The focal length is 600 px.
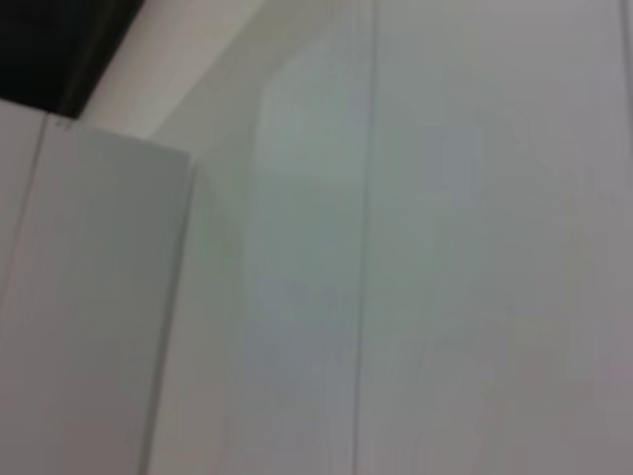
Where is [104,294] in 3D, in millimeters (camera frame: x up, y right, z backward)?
(-123, -492, -1356)

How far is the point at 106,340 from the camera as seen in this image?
1341 millimetres

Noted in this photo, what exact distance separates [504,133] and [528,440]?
1.044ft

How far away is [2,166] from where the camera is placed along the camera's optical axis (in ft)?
4.279

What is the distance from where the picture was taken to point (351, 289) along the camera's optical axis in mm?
829

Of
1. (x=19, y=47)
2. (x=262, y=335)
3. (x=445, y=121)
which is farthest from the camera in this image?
(x=19, y=47)

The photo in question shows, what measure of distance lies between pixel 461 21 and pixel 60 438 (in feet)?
3.684

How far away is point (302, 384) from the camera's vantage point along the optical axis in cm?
88.5

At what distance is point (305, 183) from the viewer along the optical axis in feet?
3.287

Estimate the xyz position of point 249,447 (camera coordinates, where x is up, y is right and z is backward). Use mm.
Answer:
(-336, -118, -971)

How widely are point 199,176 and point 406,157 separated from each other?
0.781 m

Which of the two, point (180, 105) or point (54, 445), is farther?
point (180, 105)

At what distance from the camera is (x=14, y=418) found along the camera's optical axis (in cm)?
123.3

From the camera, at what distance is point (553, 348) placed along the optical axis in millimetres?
553

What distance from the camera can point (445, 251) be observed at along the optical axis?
69.2 centimetres

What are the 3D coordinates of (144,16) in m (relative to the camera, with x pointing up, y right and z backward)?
(0.859, -0.685, -2.324)

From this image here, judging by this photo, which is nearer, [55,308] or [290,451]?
[290,451]

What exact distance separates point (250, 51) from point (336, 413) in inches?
34.04

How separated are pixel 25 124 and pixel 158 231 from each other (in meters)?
0.369

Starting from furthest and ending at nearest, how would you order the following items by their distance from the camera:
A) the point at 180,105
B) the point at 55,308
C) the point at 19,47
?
the point at 19,47, the point at 180,105, the point at 55,308

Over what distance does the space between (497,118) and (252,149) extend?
2.104 ft

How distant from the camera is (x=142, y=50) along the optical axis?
2.232m
